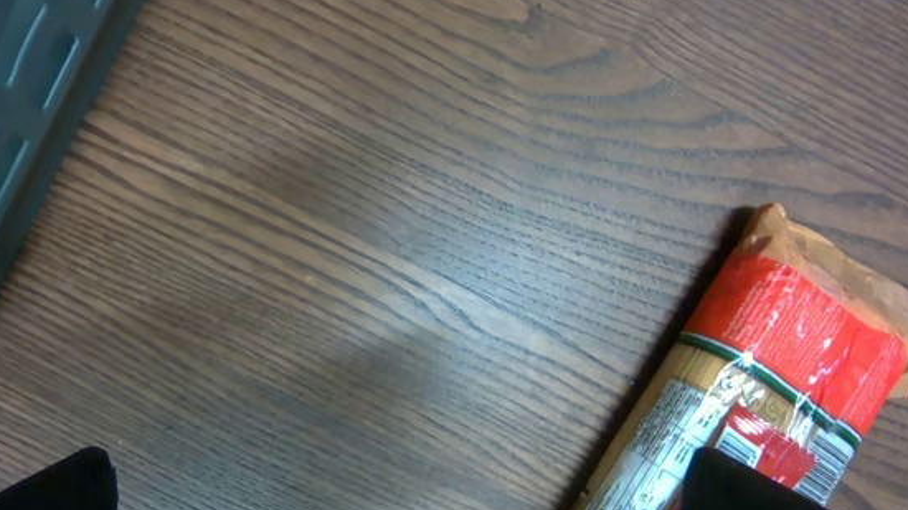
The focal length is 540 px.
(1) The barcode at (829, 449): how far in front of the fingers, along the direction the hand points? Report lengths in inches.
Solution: 3.5 inches
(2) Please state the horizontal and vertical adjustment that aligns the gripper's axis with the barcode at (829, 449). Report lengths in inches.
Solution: 6.8 inches right / 3.0 inches down
